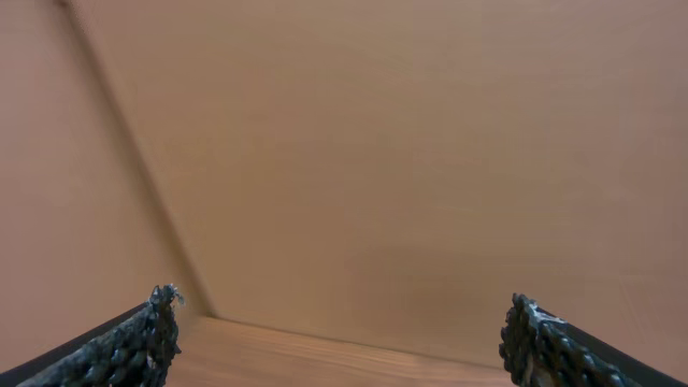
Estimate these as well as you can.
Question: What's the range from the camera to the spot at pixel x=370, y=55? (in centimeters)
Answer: Roughly 39.5 cm from the viewpoint.

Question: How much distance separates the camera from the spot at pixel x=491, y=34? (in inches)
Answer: 13.5 in, roughly.

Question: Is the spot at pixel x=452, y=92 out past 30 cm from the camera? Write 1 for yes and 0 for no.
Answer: 1

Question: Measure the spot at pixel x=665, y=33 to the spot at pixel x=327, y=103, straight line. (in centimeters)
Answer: approx 33.4 cm

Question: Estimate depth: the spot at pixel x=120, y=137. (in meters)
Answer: The depth is 0.619 m.

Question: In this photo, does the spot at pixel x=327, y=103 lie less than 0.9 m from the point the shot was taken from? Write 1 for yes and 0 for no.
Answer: 1

